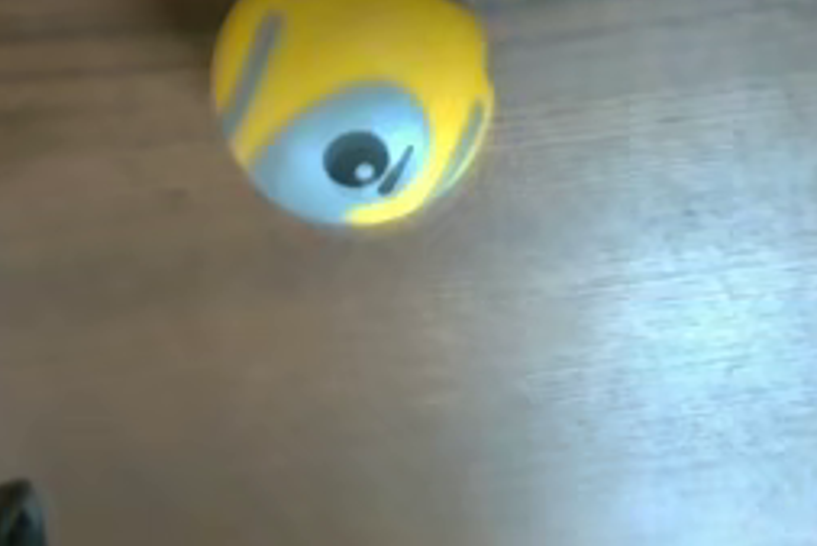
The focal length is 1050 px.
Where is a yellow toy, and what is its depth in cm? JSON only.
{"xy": [353, 92], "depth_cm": 19.5}
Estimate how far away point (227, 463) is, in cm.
29.5
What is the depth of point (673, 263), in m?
0.289
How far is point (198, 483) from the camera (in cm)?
29.6
